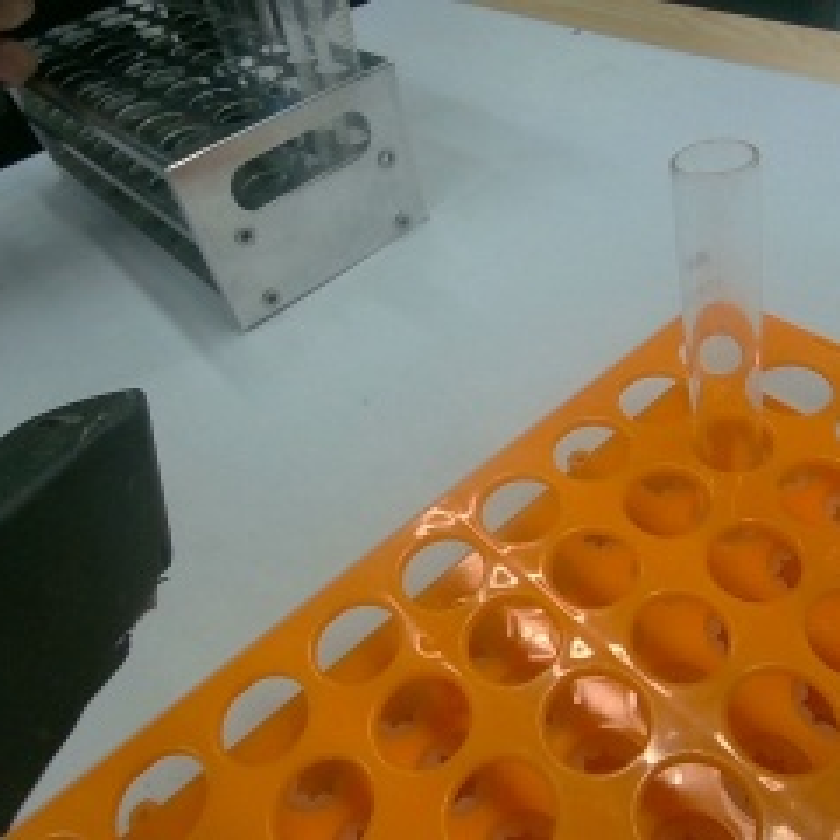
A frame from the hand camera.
Q1. Camera distance of the orange rack?
A1. About 0.144 m.

Q2. Hey, how wide's the test tube at <715, 166>?
A2. About 0.014 m.

Q3. How far apart, point to point, are the orange rack at <642, 649> and the test tube at <715, 166>?
A3. About 0.088 m.

